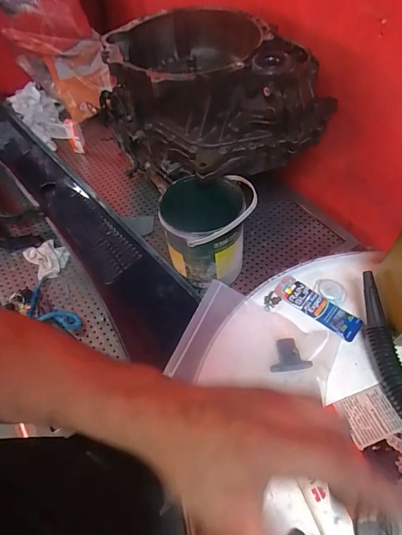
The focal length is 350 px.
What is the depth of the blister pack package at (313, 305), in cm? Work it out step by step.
Endpoints: (280, 282), (358, 333)
Actual span ~ 13.8 cm
Span in the image = sqrt((358 - 280)**2 + (333 - 282)**2) = 93 px
Depth = focal length * actual span / span in the image = 350 * 13.8 / 93 = 51.9 cm
